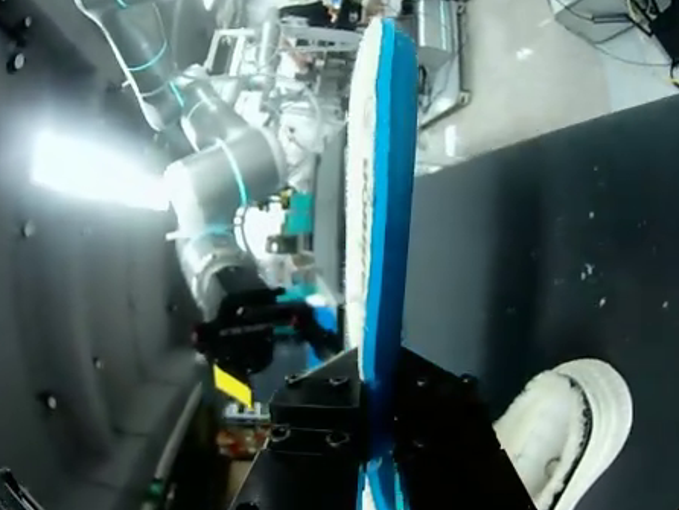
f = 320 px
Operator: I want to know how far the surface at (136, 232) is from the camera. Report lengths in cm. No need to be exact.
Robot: Approx. 349 centimeters.
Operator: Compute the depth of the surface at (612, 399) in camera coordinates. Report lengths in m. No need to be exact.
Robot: Approx. 0.12 meters.
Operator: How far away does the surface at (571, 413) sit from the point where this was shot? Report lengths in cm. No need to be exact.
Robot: Approx. 13 centimeters.
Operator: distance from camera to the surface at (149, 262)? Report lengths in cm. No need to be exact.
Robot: Approx. 391 centimeters.
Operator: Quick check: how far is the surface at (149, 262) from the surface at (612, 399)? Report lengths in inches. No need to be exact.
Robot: Approx. 185 inches.
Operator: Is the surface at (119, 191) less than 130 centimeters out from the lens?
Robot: No.
